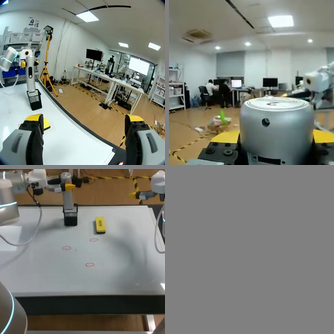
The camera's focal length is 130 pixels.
Between pixel (180, 125) and the silver cylindrical inspection probe at pixel (275, 138), the distance is 3.34 m.
The offset in depth of pixel (266, 70) relative to the silver cylindrical inspection probe at pixel (275, 138) is 4.92 m.
Pixel (286, 25) appears at a camera distance of 3.14 m.
Of pixel (258, 126) and pixel (210, 79), the more remote from the camera is pixel (210, 79).
Looking through the camera, pixel (223, 17) is about 2.85 m away.
Out of pixel (285, 3) and pixel (180, 125), closest to the camera is pixel (285, 3).
Pixel (266, 70) and pixel (286, 25) sit about 2.17 m from each other.
The actual distance between pixel (223, 17) and pixel (210, 79) is close to 3.20 m.
